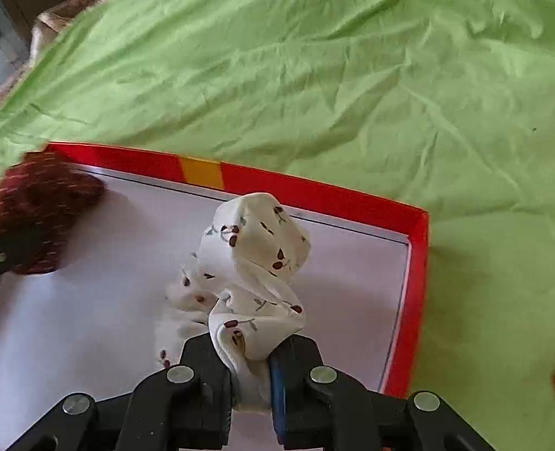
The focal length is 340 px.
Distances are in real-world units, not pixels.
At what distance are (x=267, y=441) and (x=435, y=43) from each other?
339mm

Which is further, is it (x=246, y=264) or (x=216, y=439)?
(x=246, y=264)

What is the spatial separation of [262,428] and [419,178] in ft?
0.535

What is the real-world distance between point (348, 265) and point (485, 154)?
0.126 metres

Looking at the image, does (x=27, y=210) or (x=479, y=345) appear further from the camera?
(x=27, y=210)

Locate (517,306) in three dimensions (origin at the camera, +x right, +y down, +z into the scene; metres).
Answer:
(0.130, 0.043, 0.143)

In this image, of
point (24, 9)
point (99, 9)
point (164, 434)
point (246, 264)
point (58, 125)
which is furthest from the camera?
point (24, 9)

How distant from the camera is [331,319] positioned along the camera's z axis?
15.4 cm

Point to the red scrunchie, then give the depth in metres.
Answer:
(43,221), 0.169 metres

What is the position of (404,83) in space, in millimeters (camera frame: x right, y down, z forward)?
(104, -113, 240)

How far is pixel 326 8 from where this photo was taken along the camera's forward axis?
0.904 feet

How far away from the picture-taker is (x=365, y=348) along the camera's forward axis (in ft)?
0.477

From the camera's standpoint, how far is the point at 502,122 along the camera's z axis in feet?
0.658

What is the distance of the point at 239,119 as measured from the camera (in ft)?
0.781

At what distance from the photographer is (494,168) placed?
186 millimetres

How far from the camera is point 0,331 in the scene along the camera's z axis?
0.162m

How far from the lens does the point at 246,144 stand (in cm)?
22.5

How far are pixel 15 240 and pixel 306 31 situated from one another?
29.3cm
